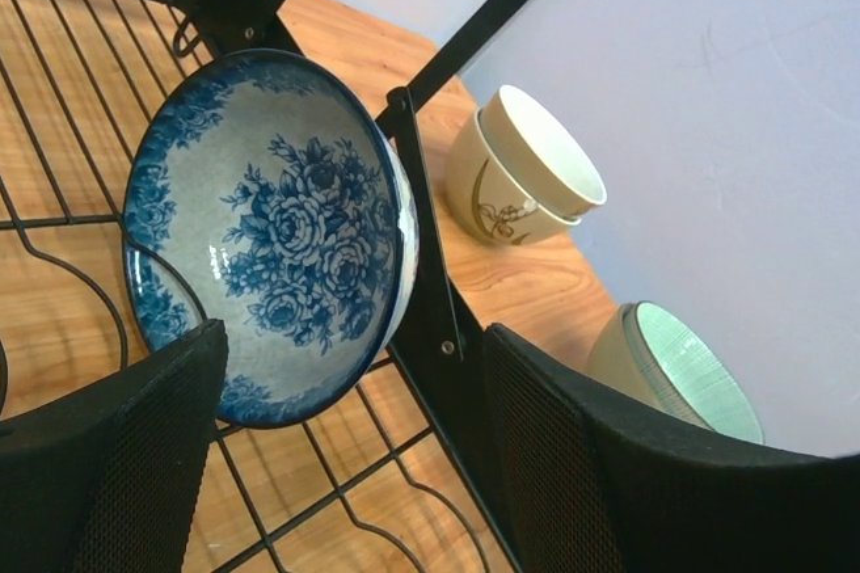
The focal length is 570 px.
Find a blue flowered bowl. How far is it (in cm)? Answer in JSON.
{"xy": [270, 209], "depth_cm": 22.7}
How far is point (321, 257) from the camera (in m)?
0.218
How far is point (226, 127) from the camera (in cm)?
20.8
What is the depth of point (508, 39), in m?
0.681
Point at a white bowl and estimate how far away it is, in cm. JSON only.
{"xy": [536, 159], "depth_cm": 37.5}
